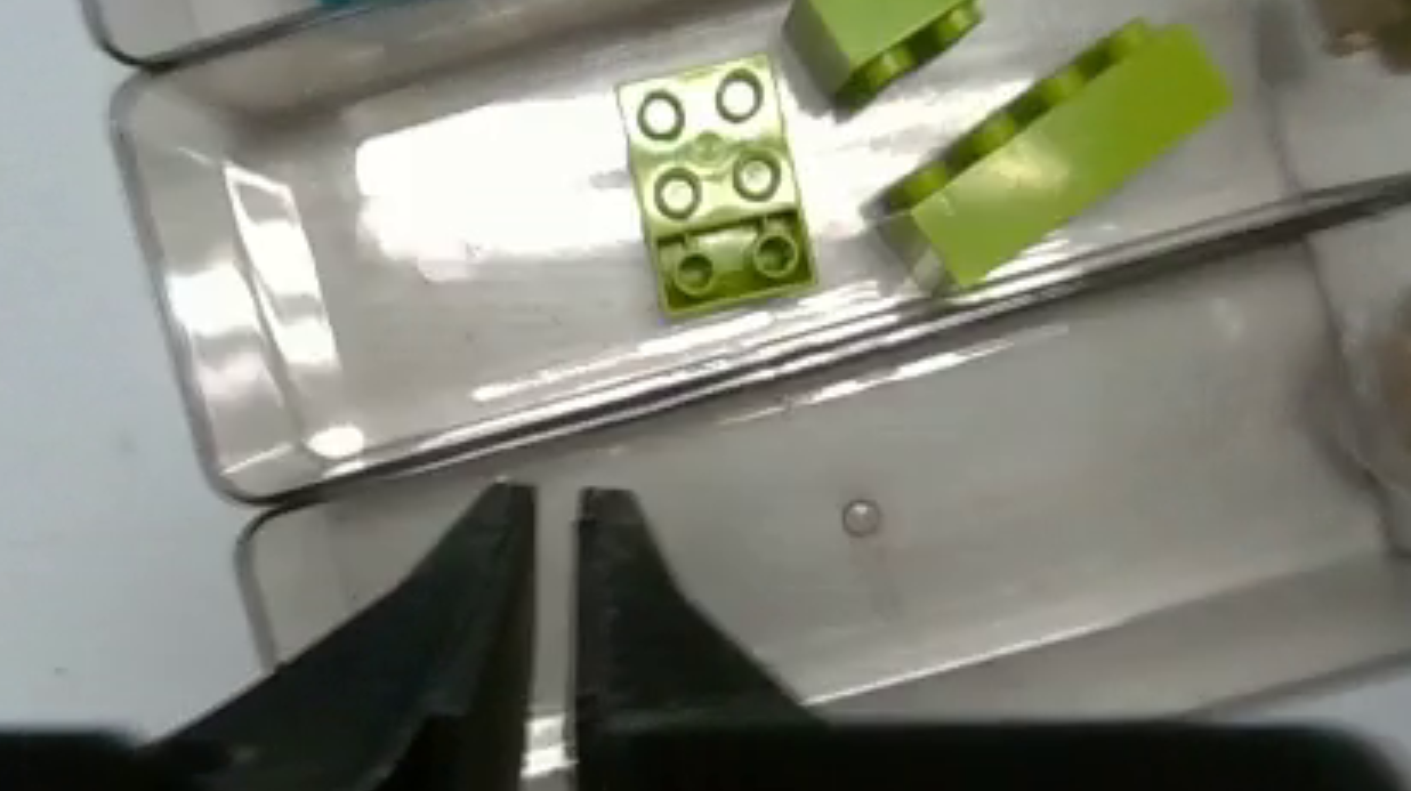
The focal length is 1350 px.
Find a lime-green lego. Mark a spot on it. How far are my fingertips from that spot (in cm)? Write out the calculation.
Where the fingertips would meet: at (555, 517), depth ≈ 14.9 cm
Lime-green lego: at (1104, 114), depth ≈ 25.3 cm
Forward = object depth - fingertip depth = 25.3 - 14.9 = 10.4 cm
Right of the fingertips ≈ 10.0 cm
Down from the fingertips ≈ -6.4 cm
Straight-line distance = √(forward² + right² + down²) = √(10.4² + 10.0² + (-6.4)²) = 15.8 cm
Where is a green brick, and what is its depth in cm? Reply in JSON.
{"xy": [892, 8], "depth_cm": 25.4}
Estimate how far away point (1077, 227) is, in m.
0.286
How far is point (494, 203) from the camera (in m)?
0.290
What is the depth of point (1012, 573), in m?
0.290
